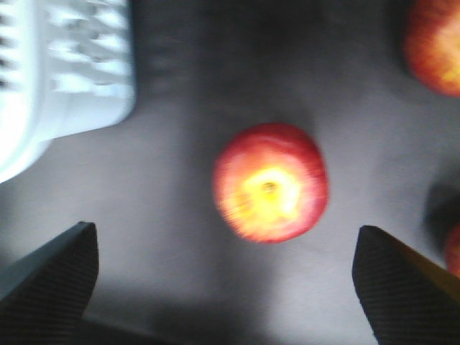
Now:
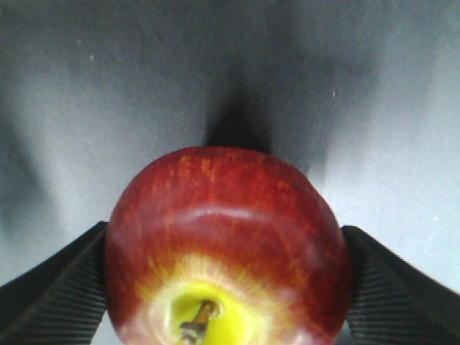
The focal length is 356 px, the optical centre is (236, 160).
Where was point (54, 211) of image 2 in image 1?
[295, 41]
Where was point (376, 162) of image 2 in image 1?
out of view
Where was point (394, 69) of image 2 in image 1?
out of view
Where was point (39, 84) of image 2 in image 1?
out of view
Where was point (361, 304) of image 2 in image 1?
on the gripper
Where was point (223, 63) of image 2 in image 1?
out of view
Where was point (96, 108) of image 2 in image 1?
out of view
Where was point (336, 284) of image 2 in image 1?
on the gripper
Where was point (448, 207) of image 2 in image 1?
out of view
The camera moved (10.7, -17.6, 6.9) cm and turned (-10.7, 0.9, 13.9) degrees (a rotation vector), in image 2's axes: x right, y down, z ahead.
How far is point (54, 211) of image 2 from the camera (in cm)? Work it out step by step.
Match in image 1: (295, 41)
Lens distortion: small
Without the rotation = (295, 41) rotated by (10.7, -0.9, -13.9) degrees = (253, -49)
Parallax in y = -49 - 211 = -260 px
Pixels from centre = -49 - 160 = -209 px
Depth = (focal length * move down - pixels from centre * move ahead) / parallax = (356 * (-17.6) - (-209) * 6.9) / (-260) = (-6265.6 - (-1442.1)) / (-260) = -4823.5 / (-260) = 18.6 cm
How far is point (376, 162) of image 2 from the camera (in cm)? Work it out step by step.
Match in image 1: out of view, so can't triangulate
Depth by eye ≈ 16.4 cm
